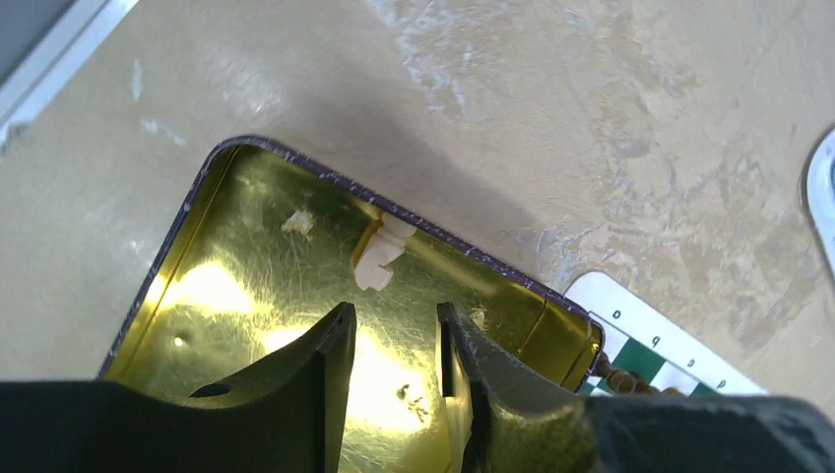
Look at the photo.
In the direction the gripper is pointing, how far off is the green-and-white checkered board near 651,349? I need it in mm. Leave out the unit. 44
How far in the gripper's pointing direction does the gold tray near 250,275 lie beyond the fingertips? I need it in mm. Leave out the unit. 31
Where is the green-and-white checkered board near 651,349 left-right relative to the gripper fingers, and how far? I need it in mm. right 149
Tell me whether the gold tray near 250,275 sits left of the fingers. Yes or no? Yes.
